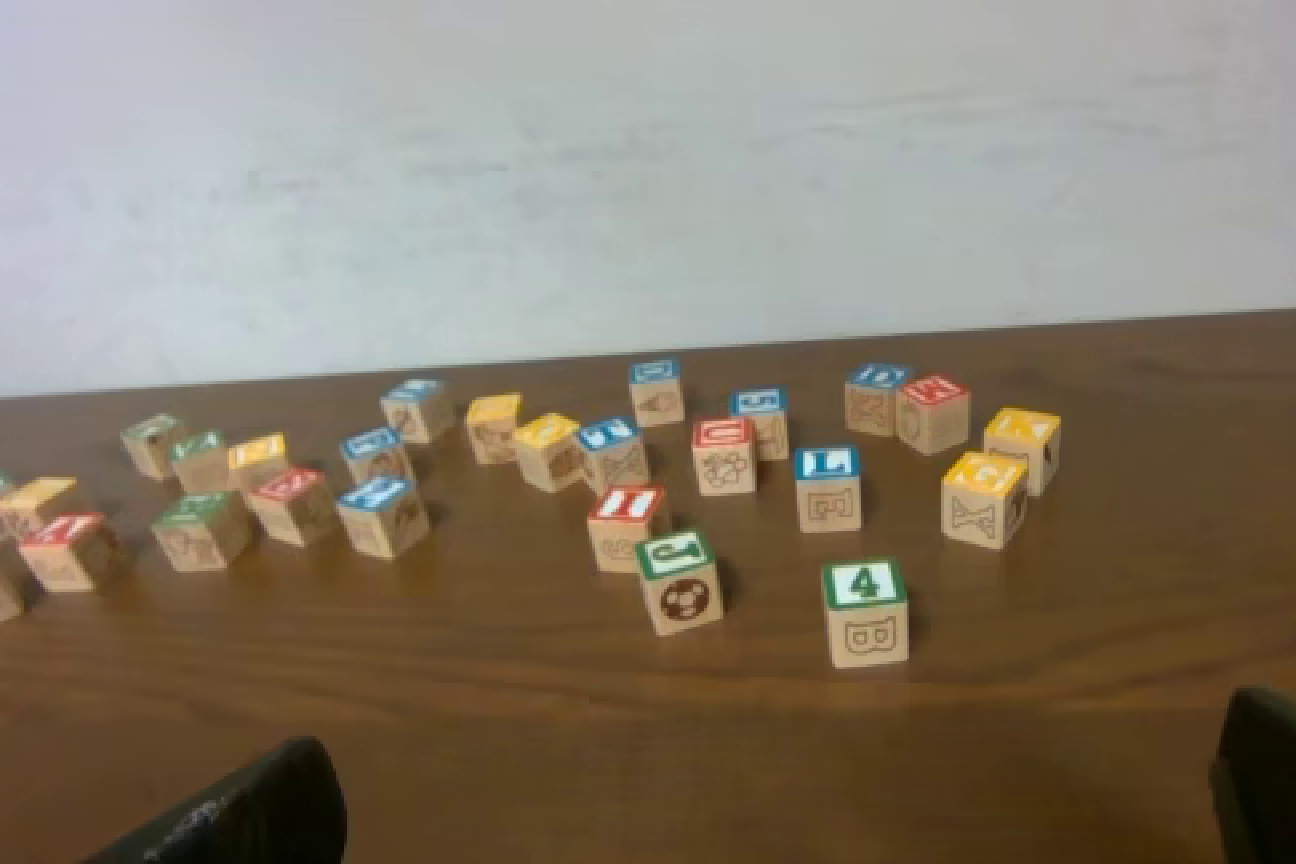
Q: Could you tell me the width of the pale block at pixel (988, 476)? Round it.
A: Maybe 0.04 m.
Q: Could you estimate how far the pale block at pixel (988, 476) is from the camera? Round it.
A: It's about 0.39 m away.
